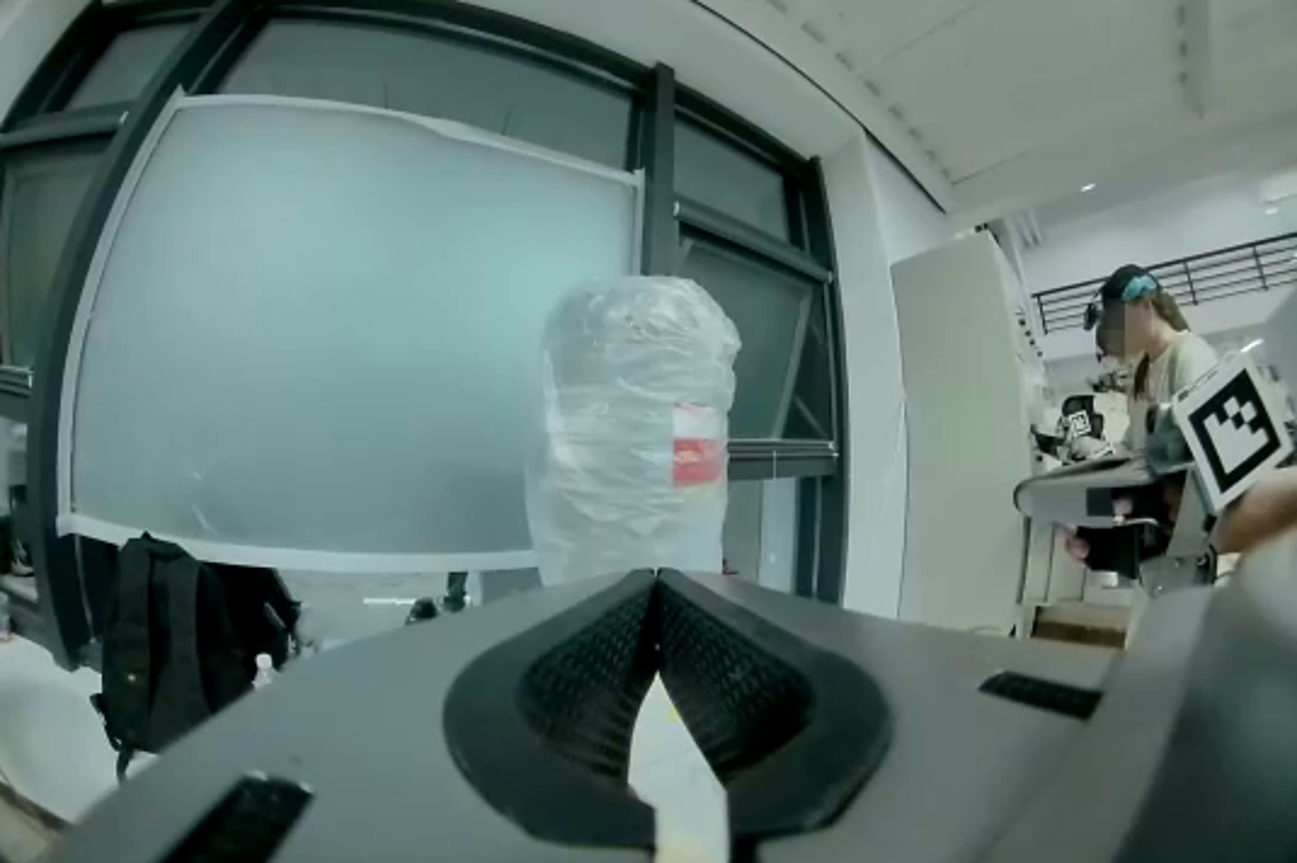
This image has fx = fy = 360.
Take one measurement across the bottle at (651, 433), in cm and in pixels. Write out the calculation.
Real span ≈ 22.7 cm
Opposite edges: (541, 425), (725, 439)
Span in the image = √((725 - 541)² + (439 - 425)²) = 185 px
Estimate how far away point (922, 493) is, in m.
1.112
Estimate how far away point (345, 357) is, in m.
0.718
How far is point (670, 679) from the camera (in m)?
0.095
